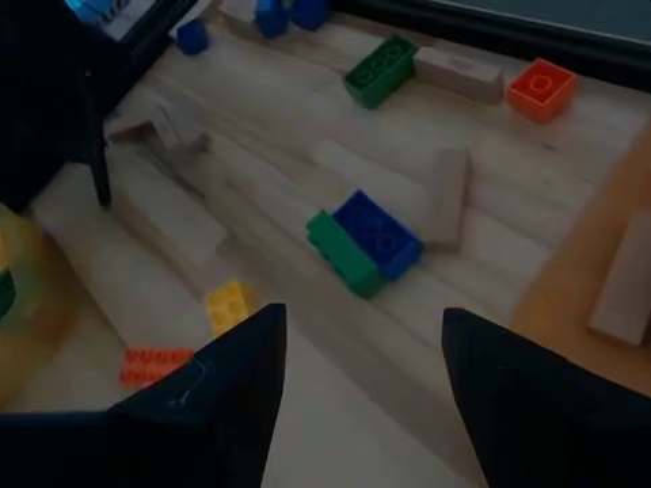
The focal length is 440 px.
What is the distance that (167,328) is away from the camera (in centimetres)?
37.7

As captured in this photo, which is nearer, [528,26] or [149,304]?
[528,26]

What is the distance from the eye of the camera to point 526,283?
27.6 centimetres

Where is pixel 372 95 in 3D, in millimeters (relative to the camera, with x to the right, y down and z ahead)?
(40, -127, 377)

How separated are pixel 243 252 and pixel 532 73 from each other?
0.262 meters

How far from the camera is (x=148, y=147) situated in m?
0.503

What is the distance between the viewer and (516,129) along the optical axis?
0.323 m

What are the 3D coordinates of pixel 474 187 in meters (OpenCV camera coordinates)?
(0.107, -0.041, 0.317)

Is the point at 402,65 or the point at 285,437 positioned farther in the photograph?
the point at 402,65

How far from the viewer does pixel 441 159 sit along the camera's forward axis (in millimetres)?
324

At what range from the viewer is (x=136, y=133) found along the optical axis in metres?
0.526

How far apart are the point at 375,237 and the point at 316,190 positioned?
0.305ft

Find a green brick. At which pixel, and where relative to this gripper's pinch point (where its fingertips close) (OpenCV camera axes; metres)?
(379, 68), offset (0.034, -0.169, 0.266)

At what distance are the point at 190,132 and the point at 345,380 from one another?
0.313 metres

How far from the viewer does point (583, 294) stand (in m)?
0.252

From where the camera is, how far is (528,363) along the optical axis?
0.240 feet

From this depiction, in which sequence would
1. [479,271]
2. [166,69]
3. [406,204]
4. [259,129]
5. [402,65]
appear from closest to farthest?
[479,271] < [406,204] < [402,65] < [259,129] < [166,69]

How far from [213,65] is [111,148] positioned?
6.25 inches
